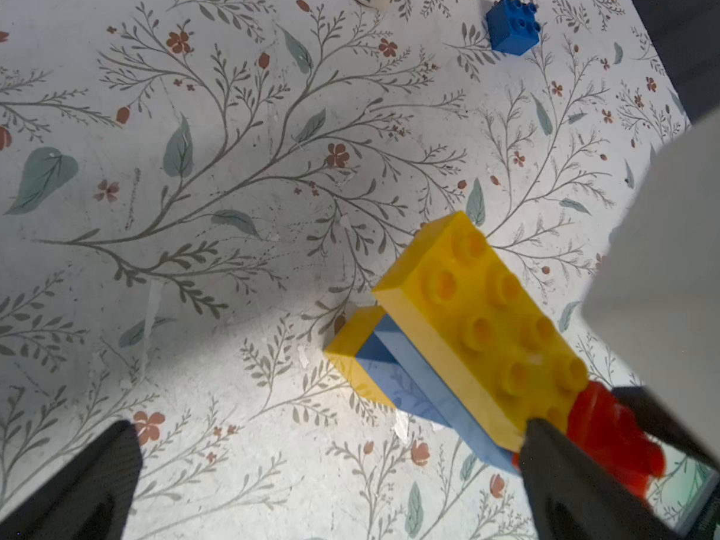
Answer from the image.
To line up with the blue brick at (512, 26), the gripper must shift right.
The approach-axis offset between the TCP and the blue brick at (512, 26) is 273 mm.
